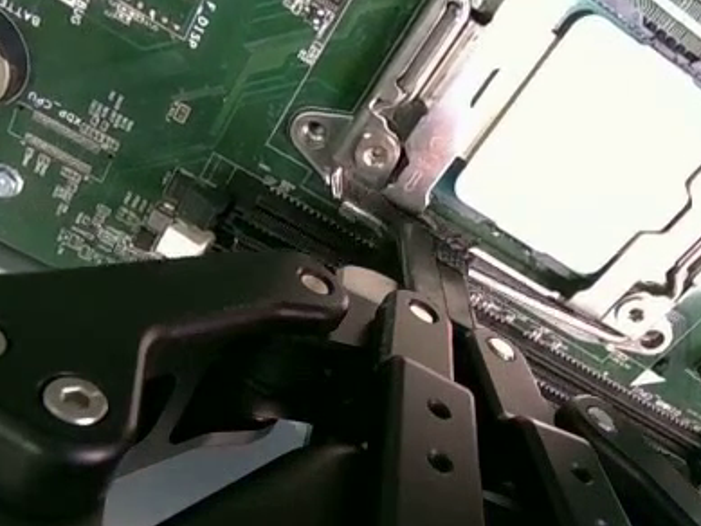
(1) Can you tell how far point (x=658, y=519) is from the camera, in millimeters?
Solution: 96 millimeters
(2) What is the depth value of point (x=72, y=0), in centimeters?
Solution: 14.0 centimeters
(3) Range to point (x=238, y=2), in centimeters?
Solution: 13.8 centimeters
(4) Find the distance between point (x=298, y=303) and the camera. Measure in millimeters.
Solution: 104 millimeters
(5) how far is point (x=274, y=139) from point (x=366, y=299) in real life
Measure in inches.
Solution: 1.8 inches
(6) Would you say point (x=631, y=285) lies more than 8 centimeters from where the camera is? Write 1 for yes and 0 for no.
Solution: 1
